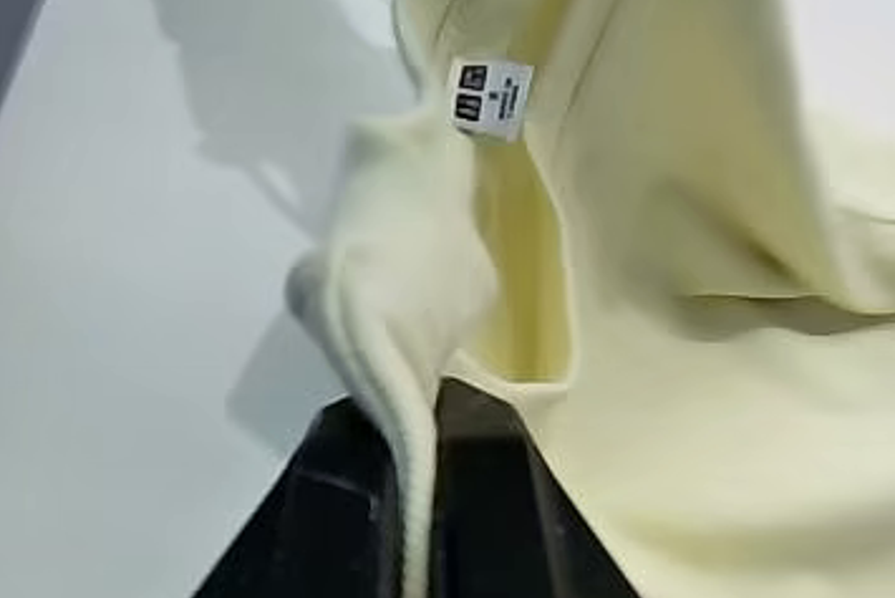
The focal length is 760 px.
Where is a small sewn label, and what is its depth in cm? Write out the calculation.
Position in the image: (490, 92)
Edges: (480, 136), (495, 59)
Size in pixels = sqrt((495 - 480)**2 + (136 - 59)**2) = 78 px
Actual size ~ 1.5 cm
Distance from the camera = focal length * actual size / size in pixels = 760 * 1.5 / 78 = 14.6 cm
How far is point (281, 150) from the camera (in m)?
0.30
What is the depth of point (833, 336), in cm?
26.3
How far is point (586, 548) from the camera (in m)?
0.06
